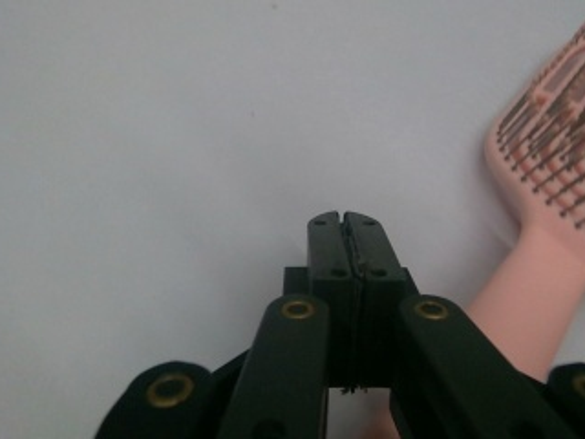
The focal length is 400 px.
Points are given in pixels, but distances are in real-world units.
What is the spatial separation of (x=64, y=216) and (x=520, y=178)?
0.142 metres

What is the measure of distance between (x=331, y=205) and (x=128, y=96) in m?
0.079

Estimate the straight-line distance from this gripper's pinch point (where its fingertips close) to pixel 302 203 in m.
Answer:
0.021

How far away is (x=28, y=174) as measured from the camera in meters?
0.122

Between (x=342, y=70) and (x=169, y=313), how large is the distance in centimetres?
10.8

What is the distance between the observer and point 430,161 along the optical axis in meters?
0.139

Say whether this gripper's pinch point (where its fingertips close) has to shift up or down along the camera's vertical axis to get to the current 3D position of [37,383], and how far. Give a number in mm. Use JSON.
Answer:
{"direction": "down", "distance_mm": 34}

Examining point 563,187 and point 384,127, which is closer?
point 563,187

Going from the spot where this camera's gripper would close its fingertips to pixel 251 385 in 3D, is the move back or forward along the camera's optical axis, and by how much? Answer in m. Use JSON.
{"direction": "back", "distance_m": 0.059}

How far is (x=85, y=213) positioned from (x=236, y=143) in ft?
0.166

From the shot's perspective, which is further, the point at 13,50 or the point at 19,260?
the point at 13,50

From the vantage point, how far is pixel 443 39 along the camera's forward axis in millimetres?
167

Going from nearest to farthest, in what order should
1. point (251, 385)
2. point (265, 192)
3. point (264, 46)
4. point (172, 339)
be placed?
1. point (251, 385)
2. point (172, 339)
3. point (265, 192)
4. point (264, 46)

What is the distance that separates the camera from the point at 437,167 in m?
0.138

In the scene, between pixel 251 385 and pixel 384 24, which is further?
pixel 384 24

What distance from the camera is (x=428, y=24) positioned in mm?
170

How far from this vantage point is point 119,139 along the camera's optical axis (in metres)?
0.130

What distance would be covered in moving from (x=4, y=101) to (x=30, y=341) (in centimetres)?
8.0

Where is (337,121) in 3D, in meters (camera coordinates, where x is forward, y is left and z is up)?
(0.142, -0.016, 0.035)

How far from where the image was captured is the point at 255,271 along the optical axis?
116 mm

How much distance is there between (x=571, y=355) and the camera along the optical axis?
0.114 metres

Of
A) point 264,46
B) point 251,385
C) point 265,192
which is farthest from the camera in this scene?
point 264,46

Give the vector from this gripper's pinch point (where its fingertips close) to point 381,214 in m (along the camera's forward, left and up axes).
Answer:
(0.016, -0.015, 0.008)

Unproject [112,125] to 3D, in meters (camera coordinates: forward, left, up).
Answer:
(0.132, 0.059, 0.031)

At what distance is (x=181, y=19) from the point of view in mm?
156

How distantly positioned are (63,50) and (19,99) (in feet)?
0.081

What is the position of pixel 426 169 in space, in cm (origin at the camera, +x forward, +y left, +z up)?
(13.7, -4.7, 1.8)
